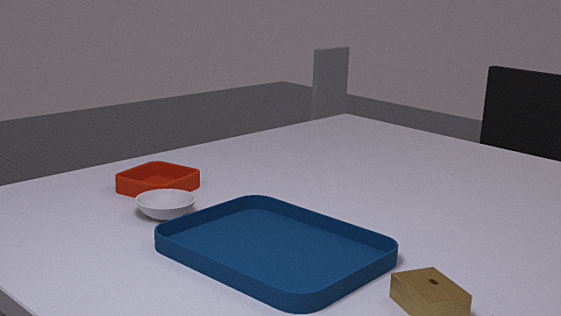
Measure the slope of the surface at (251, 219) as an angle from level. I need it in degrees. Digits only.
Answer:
0
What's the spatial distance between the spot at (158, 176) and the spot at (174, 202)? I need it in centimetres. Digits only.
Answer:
13.2
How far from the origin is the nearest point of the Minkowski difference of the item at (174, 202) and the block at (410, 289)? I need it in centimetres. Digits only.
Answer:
29.6
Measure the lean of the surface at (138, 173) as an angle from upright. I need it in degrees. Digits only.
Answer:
1
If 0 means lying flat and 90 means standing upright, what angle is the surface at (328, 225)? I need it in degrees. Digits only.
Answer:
90
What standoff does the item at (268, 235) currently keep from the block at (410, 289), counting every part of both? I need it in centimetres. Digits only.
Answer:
3.3
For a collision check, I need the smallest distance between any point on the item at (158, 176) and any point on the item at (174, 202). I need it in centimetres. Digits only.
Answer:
0.7
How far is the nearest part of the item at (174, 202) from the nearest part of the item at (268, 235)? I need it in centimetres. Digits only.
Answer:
2.1
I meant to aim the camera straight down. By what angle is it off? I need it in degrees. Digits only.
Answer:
74
